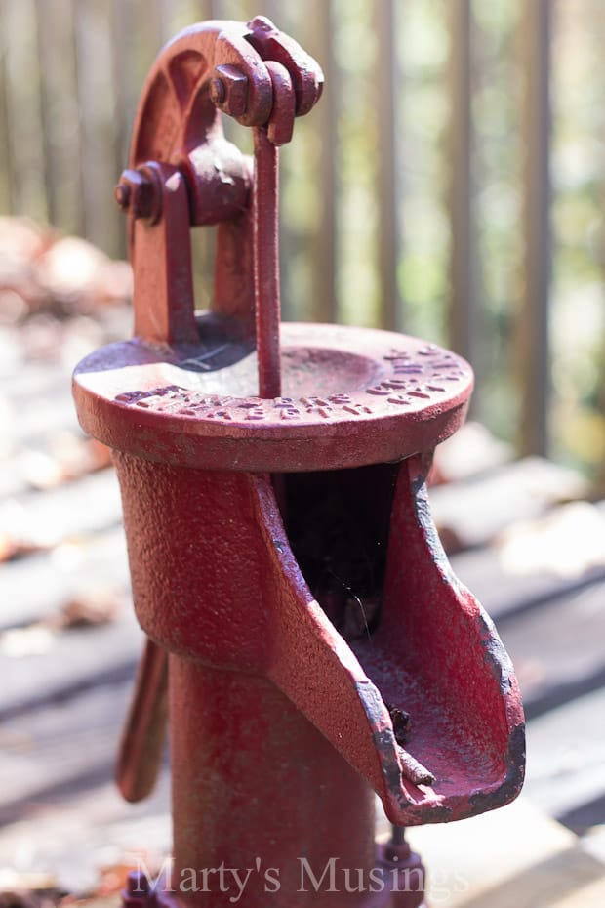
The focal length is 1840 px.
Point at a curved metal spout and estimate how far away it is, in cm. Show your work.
Position in the image: (312, 656)
Opposite edges: (116, 460), (520, 767)
Apparent size = √((520 − 116)² + (767 − 460)²) = 507 px
Real size ≈ 20.5 cm
Distance from the camera = focal length × real size ÷ apparent size = 1840 × 20.5 ÷ 507 = 74.4 cm
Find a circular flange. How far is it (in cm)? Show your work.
Position in the image: (287, 429)
Opposite edges: (76, 405), (468, 396)
Apparent size = √((468 − 76)² + (405 − 396)²) = 392 px
Real size ≈ 16.0 cm
Distance from the camera = focal length × real size ÷ apparent size = 1840 × 16.0 ÷ 392 = 75.1 cm
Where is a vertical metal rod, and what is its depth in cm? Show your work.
Position in the image: (266, 264)
Opposite edges: (264, 129), (268, 396)
Apparent size = √((268 − 264)² + (396 − 129)²) = 267 px
Real size ≈ 11.0 cm
Distance from the camera = focal length × real size ÷ apparent size = 1840 × 11.0 ÷ 267 = 75.8 cm
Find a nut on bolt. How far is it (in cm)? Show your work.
Position in the image: (139, 195)
Opposite edges: (122, 174), (157, 218)
Apparent size = √((157 − 122)² + (218 − 174)²) = 56 px
Real size ≈ 2.5 cm
Distance from the camera = focal length × real size ÷ apparent size = 1840 × 2.5 ÷ 56 = 82.1 cm
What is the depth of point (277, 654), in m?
0.750
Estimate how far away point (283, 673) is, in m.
0.748
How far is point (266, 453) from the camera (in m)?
0.717
